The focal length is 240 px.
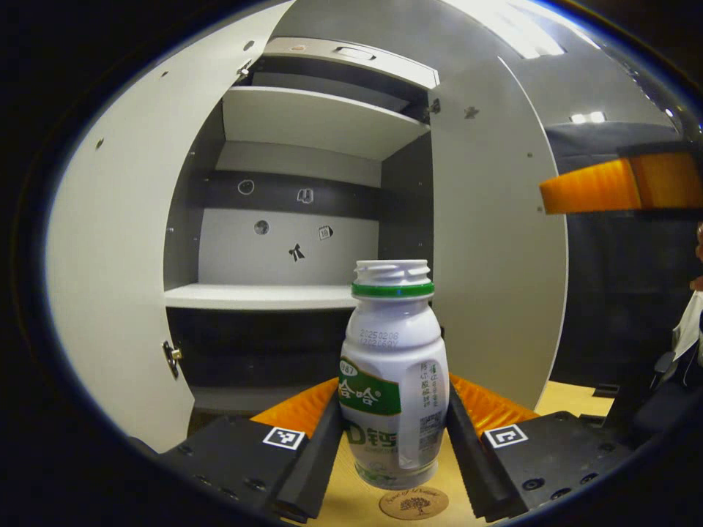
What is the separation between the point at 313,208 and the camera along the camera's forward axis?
24.55 inches

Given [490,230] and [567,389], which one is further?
[567,389]

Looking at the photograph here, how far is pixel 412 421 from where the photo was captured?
0.083 metres

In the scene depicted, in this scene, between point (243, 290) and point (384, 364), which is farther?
point (243, 290)

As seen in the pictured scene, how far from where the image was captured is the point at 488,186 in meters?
0.308

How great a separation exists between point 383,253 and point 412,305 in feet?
1.868

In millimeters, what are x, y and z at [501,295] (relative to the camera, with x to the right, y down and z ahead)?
(214, 53, 285)

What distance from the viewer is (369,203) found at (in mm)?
685

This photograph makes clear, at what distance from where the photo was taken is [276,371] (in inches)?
20.84

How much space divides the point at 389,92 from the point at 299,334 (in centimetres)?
82.1

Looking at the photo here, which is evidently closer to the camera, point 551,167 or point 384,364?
point 384,364

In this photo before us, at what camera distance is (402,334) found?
9.0 cm

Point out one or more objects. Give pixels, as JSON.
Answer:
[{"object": "coaster", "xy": [414, 503]}]

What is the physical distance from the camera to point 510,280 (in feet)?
0.894

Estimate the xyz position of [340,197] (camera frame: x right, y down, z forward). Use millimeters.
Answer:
(-35, -213, 652)

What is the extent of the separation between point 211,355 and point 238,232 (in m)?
0.376

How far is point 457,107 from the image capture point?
1.172ft

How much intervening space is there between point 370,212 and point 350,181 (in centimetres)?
12.5
